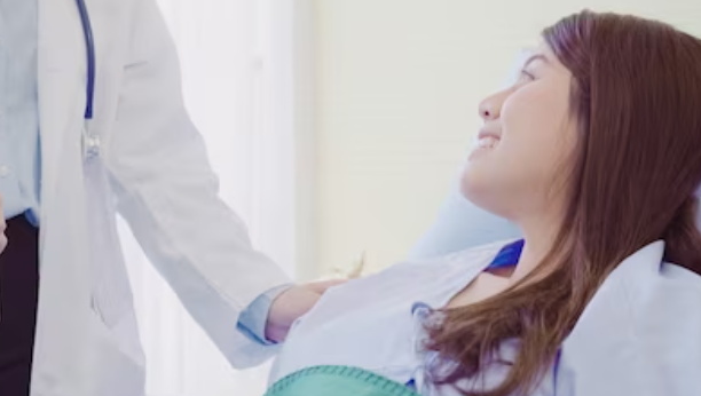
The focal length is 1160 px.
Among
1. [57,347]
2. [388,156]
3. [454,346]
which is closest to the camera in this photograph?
[454,346]

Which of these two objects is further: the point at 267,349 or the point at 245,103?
the point at 245,103

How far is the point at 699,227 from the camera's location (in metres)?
1.33

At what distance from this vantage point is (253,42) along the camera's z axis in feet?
9.24

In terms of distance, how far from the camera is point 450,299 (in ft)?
4.41

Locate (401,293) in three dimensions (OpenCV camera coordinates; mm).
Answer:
(62, 117, 1416)

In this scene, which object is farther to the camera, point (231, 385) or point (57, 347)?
point (231, 385)

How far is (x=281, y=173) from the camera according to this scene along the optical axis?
277cm

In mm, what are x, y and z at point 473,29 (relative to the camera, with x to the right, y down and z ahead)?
(264, -362, 2505)

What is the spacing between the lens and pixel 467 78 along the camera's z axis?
2518 millimetres

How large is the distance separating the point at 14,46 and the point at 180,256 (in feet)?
1.18

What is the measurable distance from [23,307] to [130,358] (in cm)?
16

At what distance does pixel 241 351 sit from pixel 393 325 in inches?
14.6

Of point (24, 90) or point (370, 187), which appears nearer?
point (24, 90)

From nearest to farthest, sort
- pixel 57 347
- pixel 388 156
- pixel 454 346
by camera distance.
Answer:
pixel 454 346 < pixel 57 347 < pixel 388 156

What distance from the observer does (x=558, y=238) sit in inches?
51.8

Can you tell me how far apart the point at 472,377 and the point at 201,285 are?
21.1 inches

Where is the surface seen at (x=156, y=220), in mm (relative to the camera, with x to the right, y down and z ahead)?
(-270, 31, 1596)

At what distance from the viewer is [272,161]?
2.79 metres

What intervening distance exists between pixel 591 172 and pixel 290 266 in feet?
5.19

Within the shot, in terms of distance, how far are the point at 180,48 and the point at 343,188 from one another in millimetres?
512

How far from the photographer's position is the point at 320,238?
2830 millimetres

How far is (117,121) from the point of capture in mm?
1611
